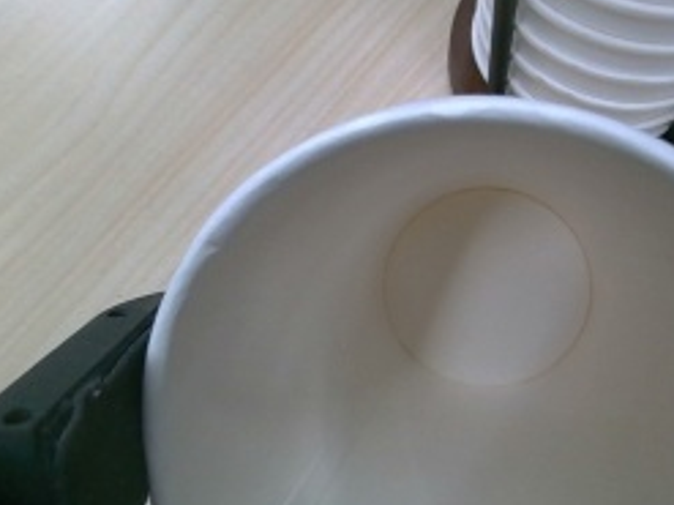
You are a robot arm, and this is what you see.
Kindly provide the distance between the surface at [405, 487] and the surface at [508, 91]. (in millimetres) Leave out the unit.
146
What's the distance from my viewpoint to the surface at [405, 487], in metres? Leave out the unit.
0.10
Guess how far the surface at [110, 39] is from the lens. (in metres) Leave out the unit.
0.25
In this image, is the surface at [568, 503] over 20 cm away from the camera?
nope
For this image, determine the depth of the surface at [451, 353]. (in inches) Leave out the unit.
5
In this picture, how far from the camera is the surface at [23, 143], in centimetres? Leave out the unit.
24
